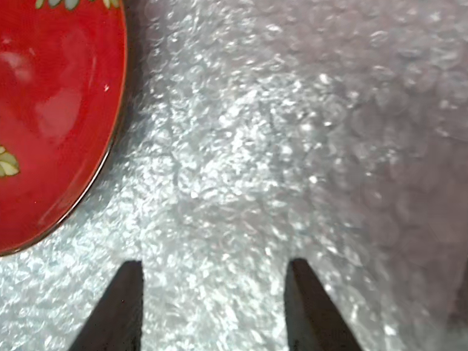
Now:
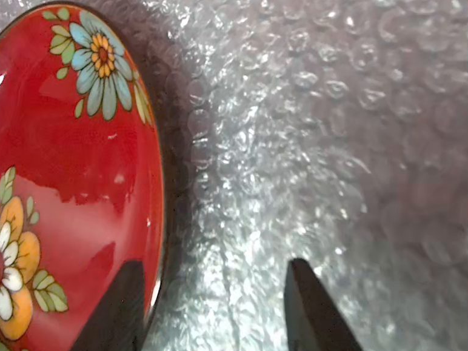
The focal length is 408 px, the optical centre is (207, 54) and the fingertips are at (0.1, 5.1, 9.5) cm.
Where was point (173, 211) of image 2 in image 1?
[126, 81]
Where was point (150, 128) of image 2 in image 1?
[115, 11]
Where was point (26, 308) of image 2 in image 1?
out of view
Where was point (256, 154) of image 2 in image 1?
[199, 31]
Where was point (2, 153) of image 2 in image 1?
out of view
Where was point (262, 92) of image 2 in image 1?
out of view
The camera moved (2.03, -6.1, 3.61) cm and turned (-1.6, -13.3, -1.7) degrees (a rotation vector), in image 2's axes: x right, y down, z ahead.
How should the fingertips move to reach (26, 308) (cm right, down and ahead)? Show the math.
In image 1: out of view, so can't triangulate
Depth ~ 18.9 cm
Right of the camera ~ -8.4 cm
Down from the camera ~ 11.0 cm
Offset = (right, down, depth) - fingertips = (-8.4, 11.0, 18.9) - (0.1, 5.1, 9.5) = (-8.5, 5.9, 9.4) cm
Between the fingers? no
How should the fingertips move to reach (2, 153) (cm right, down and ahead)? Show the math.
In image 1: out of view, so can't triangulate
Depth ~ 21.4 cm
Right of the camera ~ -10.8 cm
Down from the camera ~ 4.9 cm
Offset = (right, down, depth) - fingertips = (-10.8, 4.9, 21.4) - (0.1, 5.1, 9.5) = (-10.9, -0.2, 11.9) cm
Between the fingers? no
